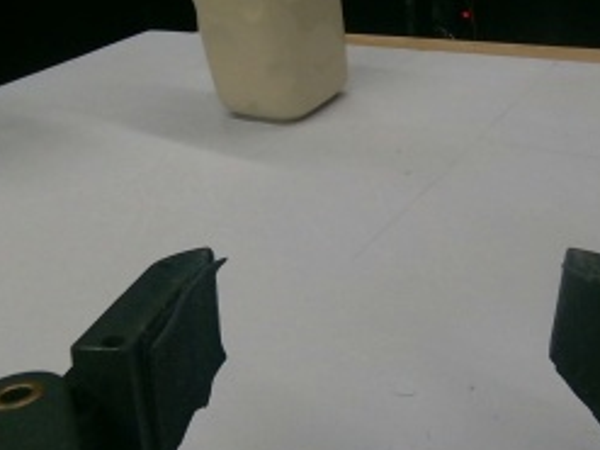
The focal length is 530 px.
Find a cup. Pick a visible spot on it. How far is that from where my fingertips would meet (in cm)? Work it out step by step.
Where the fingertips would meet: pixel (385, 300), depth ≈ 11.2 cm
Cup: pixel (270, 45), depth ≈ 33.1 cm
Forward = object depth − fingertip depth = 33.1 − 11.2 = 21.9 cm
Right of the fingertips ≈ -5.5 cm
Down from the fingertips ≈ -14.7 cm
Straight-line distance = √(forward² + right² + down²) = √(21.9² + (-5.5)² + (-14.7)²) = 26.9 cm
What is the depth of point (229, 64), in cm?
35.5
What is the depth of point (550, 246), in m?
0.23
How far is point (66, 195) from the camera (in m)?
0.32
